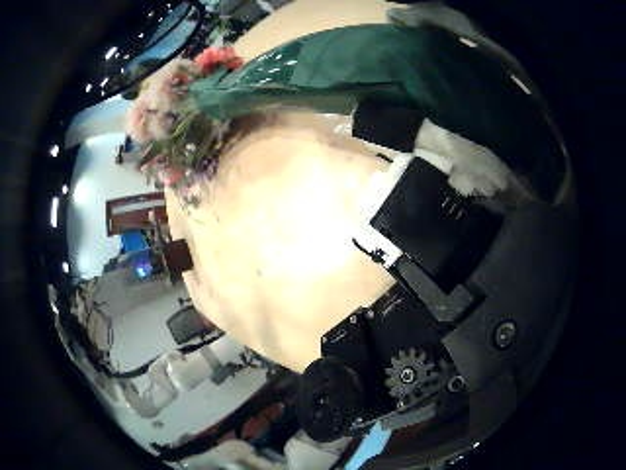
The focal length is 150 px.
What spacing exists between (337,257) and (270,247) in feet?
0.277

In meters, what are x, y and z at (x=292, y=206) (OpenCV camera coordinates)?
(-0.016, -0.025, 0.148)

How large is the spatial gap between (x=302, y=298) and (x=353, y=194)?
0.422 feet

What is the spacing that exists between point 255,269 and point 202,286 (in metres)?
0.361

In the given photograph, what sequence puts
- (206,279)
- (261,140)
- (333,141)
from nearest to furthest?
(333,141) → (261,140) → (206,279)

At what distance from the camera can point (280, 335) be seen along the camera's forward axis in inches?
8.39

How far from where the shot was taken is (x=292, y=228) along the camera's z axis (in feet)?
0.504

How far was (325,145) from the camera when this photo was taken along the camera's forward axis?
0.118m

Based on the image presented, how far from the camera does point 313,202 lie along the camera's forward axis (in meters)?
0.135

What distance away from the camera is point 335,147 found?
0.374 ft

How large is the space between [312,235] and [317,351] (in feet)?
0.562

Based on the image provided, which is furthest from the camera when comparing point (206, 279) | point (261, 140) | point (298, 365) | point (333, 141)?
point (206, 279)

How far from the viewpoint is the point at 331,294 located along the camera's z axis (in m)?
0.144

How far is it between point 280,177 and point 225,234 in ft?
0.497

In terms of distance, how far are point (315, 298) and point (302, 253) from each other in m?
0.054

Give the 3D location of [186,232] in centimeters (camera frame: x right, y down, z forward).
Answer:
(-38.3, 0.2, 38.3)

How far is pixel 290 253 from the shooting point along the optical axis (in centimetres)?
16.2

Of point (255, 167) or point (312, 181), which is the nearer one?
point (312, 181)

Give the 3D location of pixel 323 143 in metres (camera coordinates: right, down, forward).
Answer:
(0.013, -0.077, 0.118)

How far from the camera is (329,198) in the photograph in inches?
4.97

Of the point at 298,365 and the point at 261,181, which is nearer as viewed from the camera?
the point at 261,181

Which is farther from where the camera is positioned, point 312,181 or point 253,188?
point 253,188

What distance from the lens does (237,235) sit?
212 mm
